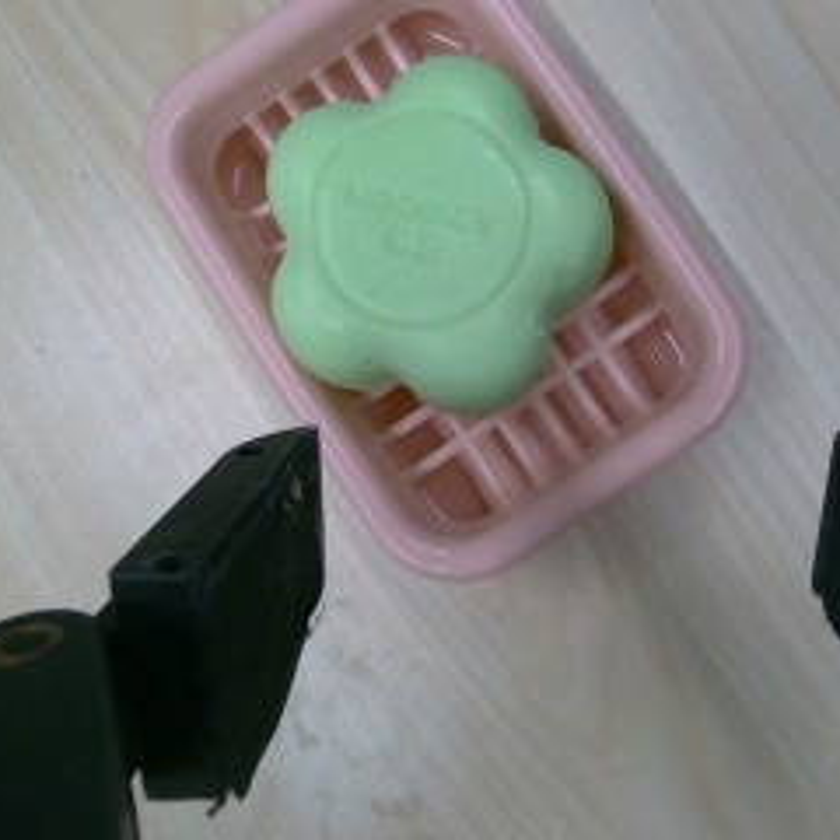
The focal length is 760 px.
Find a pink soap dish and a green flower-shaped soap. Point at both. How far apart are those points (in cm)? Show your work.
Pink soap dish: at (677, 407), depth ≈ 14.8 cm
Green flower-shaped soap: at (439, 232), depth ≈ 13.1 cm
Difference across the image ≈ 5.4 cm
Depth difference = 14.8 - 13.1 = 1.7 cm
Distance = sqrt(difference across the image^2 + depth difference^2) = sqrt(5.4^2 + 1.7^2) = 5.7 cm
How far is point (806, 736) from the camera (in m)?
0.173
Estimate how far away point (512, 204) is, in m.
0.131
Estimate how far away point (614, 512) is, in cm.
17.9
